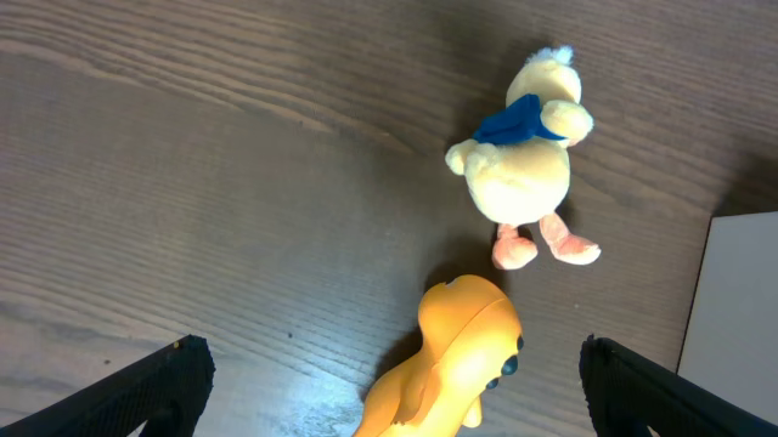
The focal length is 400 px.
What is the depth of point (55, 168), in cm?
30.1
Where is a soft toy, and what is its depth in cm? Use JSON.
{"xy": [512, 162], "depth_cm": 24.1}
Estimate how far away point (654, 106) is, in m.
0.307
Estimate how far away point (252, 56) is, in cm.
30.9
